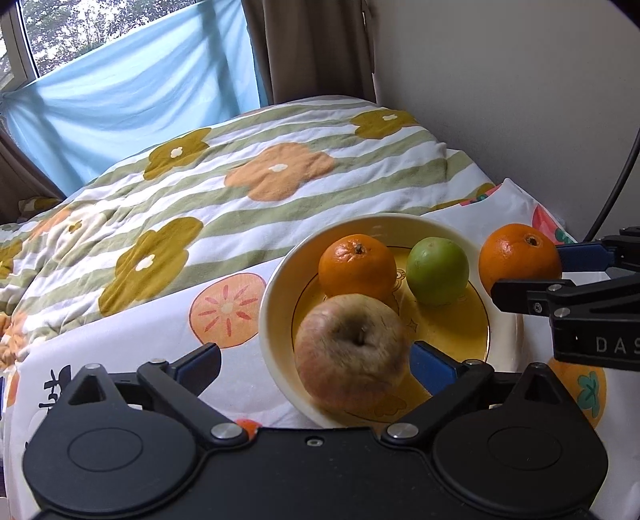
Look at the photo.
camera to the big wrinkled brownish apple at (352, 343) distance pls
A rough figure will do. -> Its depth is about 16 centimetres.
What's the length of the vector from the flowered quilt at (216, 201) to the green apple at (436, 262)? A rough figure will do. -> 61 centimetres
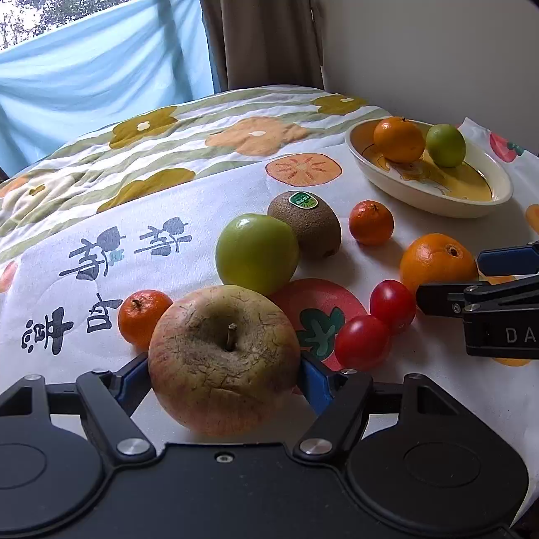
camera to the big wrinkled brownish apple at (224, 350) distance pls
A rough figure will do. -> Its depth is about 12 centimetres.
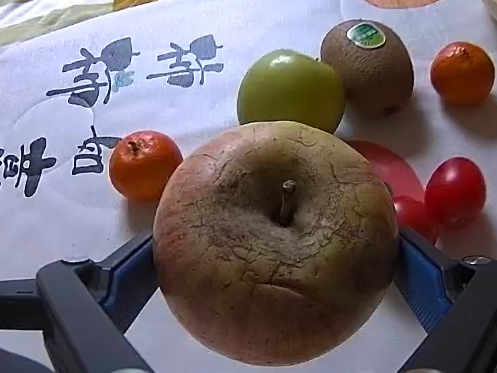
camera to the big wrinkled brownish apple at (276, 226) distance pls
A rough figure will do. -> Its depth is about 12 centimetres.
